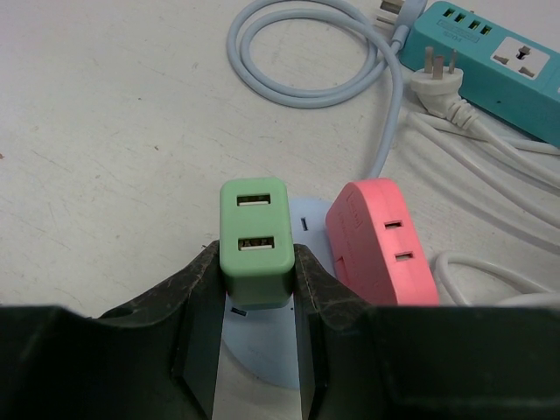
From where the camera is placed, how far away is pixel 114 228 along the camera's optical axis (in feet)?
0.708

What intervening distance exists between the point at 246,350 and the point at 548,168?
0.236m

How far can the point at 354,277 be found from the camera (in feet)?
0.507

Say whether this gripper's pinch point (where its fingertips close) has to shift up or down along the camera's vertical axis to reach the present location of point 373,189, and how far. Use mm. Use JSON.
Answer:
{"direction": "up", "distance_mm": 26}

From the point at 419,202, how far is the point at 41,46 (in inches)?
12.45

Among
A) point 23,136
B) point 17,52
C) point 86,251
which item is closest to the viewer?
point 86,251

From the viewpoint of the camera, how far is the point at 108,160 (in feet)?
0.773

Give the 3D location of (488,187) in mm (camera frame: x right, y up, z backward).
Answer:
(152, 18, -241)

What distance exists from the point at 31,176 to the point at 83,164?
3.4cm

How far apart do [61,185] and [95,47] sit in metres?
0.126

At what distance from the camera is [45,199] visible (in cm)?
22.2

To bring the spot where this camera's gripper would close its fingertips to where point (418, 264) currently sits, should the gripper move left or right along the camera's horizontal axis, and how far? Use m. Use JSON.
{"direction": "right", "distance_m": 0.059}

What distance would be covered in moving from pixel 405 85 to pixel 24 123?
0.952ft

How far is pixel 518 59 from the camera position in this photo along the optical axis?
0.246 metres

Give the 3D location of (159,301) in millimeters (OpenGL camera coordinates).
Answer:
(-28, -21, -83)

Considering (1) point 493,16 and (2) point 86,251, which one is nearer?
(2) point 86,251

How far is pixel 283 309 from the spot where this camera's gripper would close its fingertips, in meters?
0.041

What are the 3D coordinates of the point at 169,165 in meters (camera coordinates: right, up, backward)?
(-0.071, 0.033, -0.236)

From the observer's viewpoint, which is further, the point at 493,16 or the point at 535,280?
the point at 493,16

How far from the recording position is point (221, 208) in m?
0.126

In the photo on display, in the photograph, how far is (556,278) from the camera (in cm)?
21.6

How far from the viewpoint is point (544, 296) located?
0.627 feet

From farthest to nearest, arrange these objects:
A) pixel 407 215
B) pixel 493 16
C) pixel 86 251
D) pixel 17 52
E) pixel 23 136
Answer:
pixel 493 16 → pixel 17 52 → pixel 23 136 → pixel 86 251 → pixel 407 215

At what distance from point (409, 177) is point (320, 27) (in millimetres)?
158

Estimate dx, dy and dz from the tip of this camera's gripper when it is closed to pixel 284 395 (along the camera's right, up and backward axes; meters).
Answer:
(0.011, -0.081, -0.033)

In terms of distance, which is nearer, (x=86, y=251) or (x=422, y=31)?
(x=86, y=251)

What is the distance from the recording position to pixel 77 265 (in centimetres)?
20.5
